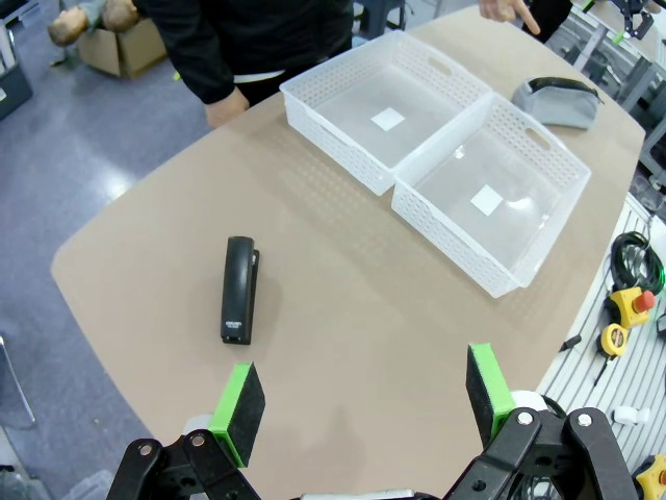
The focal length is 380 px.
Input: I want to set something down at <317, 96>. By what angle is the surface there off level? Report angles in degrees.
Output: 79 deg
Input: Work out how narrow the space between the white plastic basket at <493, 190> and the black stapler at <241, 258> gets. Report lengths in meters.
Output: 0.183 meters
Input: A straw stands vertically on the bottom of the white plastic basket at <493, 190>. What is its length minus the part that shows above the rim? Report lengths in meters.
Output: 0.071 meters
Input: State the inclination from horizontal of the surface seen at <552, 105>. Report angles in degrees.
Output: 81 deg
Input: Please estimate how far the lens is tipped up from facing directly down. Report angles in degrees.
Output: 27 deg
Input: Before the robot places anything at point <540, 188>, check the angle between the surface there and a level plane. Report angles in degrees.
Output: 2 deg
